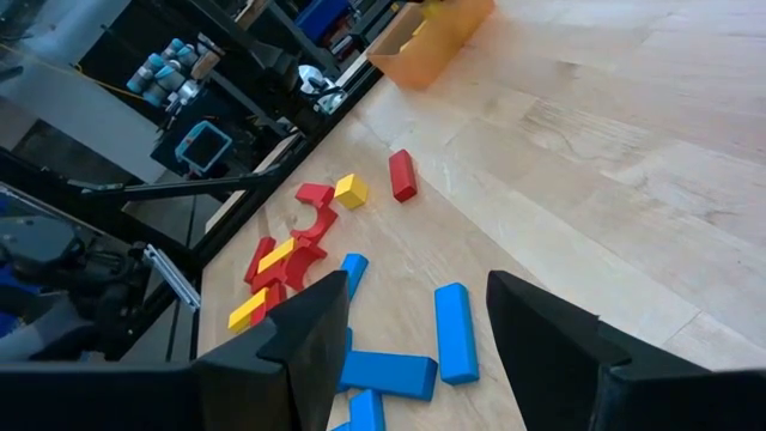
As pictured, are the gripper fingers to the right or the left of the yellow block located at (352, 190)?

Right.

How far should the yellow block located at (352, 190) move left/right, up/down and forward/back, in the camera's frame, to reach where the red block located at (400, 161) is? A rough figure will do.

Right by 6cm, up by 4cm and back by 2cm.

